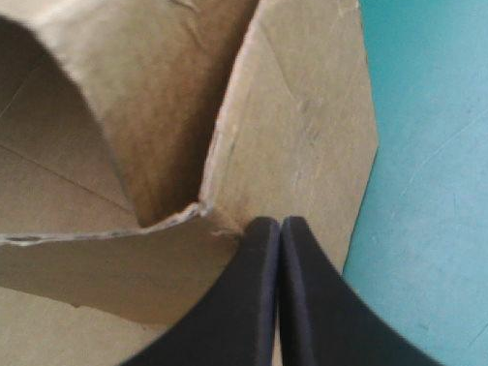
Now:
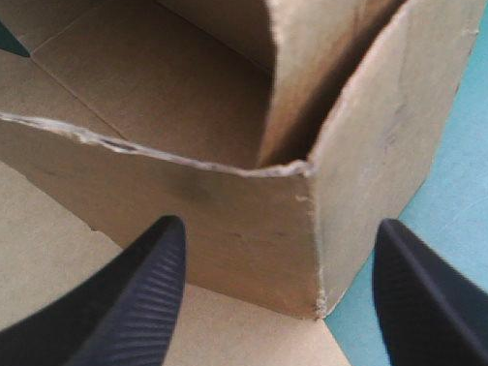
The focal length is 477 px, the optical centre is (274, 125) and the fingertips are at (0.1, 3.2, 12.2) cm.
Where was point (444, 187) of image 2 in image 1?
[396, 153]
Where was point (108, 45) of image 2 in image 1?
[56, 103]
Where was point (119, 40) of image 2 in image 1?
[65, 95]
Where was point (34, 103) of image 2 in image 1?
[2, 181]
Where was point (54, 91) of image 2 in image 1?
[18, 164]
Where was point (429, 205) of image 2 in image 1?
[386, 175]
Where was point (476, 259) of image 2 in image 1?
[438, 215]
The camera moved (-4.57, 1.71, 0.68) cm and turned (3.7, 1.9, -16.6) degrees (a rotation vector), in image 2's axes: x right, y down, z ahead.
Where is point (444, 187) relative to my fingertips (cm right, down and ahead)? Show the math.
Same point in image 1: (396, 153)
Lens distortion: small
With the camera's turn undone = (396, 153) rotated by (-3.7, -1.9, 16.6) degrees = (363, 215)
Parallax in x = 363 − 444 = -81 px
Pixels from centre = 363 − 274 = 89 px
Depth = (focal length × move right − pixels from centre × move ahead) ÷ parallax = (477 × (-4.57) − 89 × 0.68) ÷ (-81) = (-2179.89 − 60.52) ÷ (-81) = -2240.41 ÷ (-81) = 27.7 cm
Right of the camera = (x − centre x) × depth ÷ focal length = (444 − 274) × 27.7 ÷ 477 = 9.9 cm
Down from the camera = (y − centre y) × depth ÷ focal length = (187 − 125) × 27.7 ÷ 477 = 3.6 cm
Offset = (right, down, depth) − fingertips = (9.9, 3.6, 27.7) − (0.1, 3.2, 12.2) = (9.8, 0.4, 15.5) cm
If I closed now, would that point be between the fingertips? no
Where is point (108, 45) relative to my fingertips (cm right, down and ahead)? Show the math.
Same point in image 1: (56, 103)
Lens distortion: small
With the camera's turn undone = (56, 103) rotated by (-3.7, -1.9, 16.6) degrees = (49, 69)
Parallax in x = 49 − 108 = -59 px
Pixels from centre = 49 − 274 = -225 px
Depth = (focal length × move right − pixels from centre × move ahead) ÷ parallax = (477 × (-4.57) − (-225) × 0.68) ÷ (-59) = (-2179.89 − (-153)) ÷ (-59) = -2026.89 ÷ (-59) = 34.4 cm
Right of the camera ≈ -11.8 cm
Down from the camera ≈ -5.8 cm
Offset = (right, down, depth) − fingertips = (-11.8, -5.8, 34.4) − (0.1, 3.2, 12.2) = (-11.9, -9.0, 22.2) cm
If I closed now, would that point be between the fingertips? no
